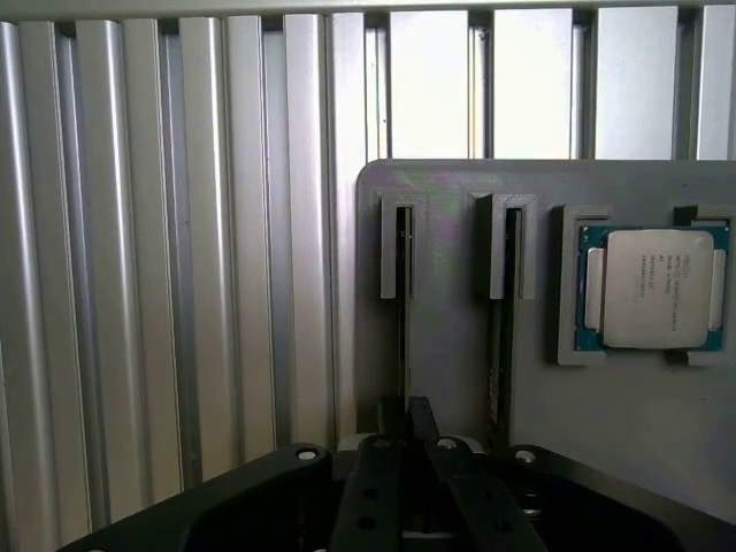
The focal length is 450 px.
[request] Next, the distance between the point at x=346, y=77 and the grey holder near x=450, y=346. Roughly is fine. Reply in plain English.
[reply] As the crow flies, the point at x=346, y=77 to the grey holder near x=450, y=346 is 0.11 m.
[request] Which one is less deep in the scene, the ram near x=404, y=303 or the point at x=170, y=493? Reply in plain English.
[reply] Looking at the ram near x=404, y=303 and the point at x=170, y=493, what sits nearer the lens is the ram near x=404, y=303.
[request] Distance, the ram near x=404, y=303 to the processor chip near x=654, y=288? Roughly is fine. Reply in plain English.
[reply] Measured point to point, the ram near x=404, y=303 and the processor chip near x=654, y=288 are 0.09 m apart.
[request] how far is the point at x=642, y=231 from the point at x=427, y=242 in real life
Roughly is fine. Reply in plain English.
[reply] The distance of the point at x=427, y=242 from the point at x=642, y=231 is about 0.07 m.
